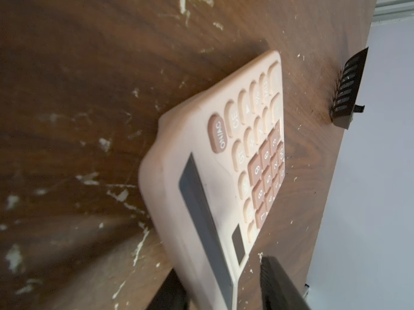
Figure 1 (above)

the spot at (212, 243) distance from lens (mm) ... 90
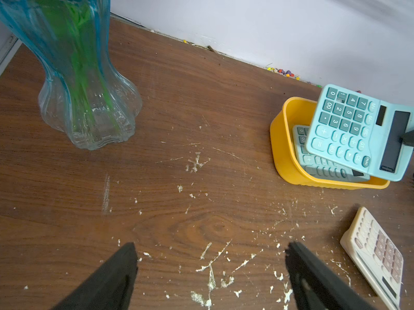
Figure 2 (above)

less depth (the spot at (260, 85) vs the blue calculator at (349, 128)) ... blue calculator at (349, 128)
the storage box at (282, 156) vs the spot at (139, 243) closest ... spot at (139, 243)
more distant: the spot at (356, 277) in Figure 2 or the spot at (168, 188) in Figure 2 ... spot at (356, 277) in Figure 2
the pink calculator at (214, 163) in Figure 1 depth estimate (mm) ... 93
